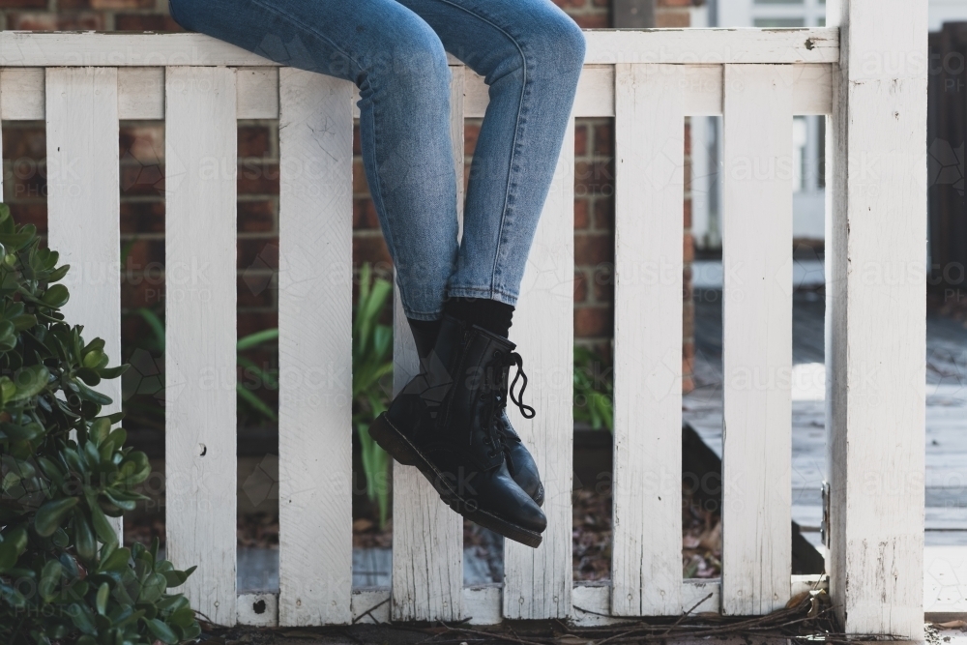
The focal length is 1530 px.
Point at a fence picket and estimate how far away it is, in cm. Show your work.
Location: (203, 334)
Edges: (199, 67), (203, 612)
Span in pixels = sqrt((203 - 199)^2 + (612 - 67)^2) = 545 px
Real span ≈ 76.6 cm
Distance from the camera = focal length * real span / span in pixels = 1530 * 76.6 / 545 = 215.0 cm
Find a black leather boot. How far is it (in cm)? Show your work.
Location: (462, 430)
Edges: (443, 320), (505, 537)
Span in pixels = sqrt((505 - 443)^2 + (537 - 320)^2) = 226 px
Real span ≈ 29.1 cm
Distance from the camera = focal length * real span / span in pixels = 1530 * 29.1 / 226 = 197.0 cm
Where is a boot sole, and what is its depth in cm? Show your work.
Location: (445, 489)
Edges: (371, 425), (536, 547)
Span in pixels = sqrt((536 - 371)^2 + (547 - 425)^2) = 205 px
Real span ≈ 26.8 cm
Distance from the camera = focal length * real span / span in pixels = 1530 * 26.8 / 205 = 200.0 cm
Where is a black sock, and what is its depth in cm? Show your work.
Location: (482, 313)
Edges: (446, 304), (510, 321)
Span in pixels = sqrt((510 - 446)^2 + (321 - 304)^2) = 66 px
Real span ≈ 8.5 cm
Distance from the camera = focal length * real span / span in pixels = 1530 * 8.5 / 66 = 197.0 cm
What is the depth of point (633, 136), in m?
2.159
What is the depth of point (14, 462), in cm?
178.4
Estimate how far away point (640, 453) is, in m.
2.194
